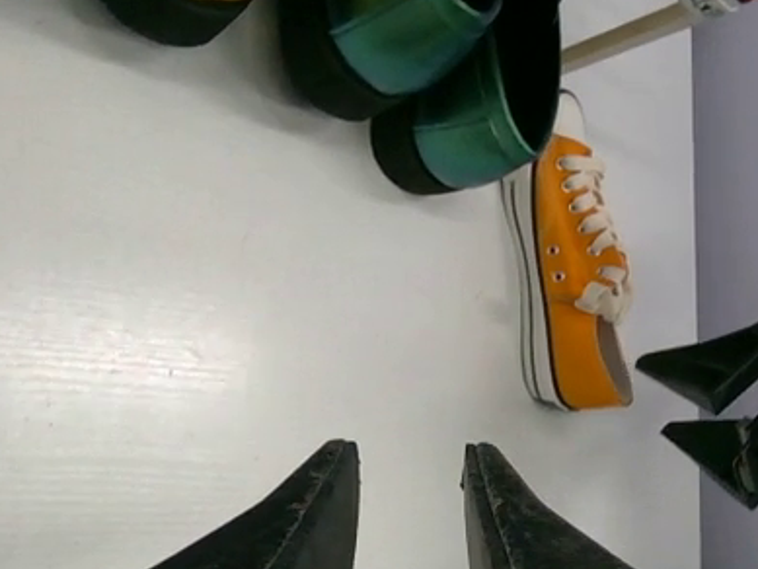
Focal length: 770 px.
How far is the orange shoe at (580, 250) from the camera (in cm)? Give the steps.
True span ≈ 7.3 cm
Opposite edges: (520, 257), (618, 246)
Span in the image = √((618 − 520)² + (257 − 246)²) = 99 px
Distance = focal length × true span ÷ span in the image = 770 × 7.3 ÷ 99 = 56.8 cm
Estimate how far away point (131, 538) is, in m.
0.361
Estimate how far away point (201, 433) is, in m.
0.390
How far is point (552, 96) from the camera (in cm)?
45.9
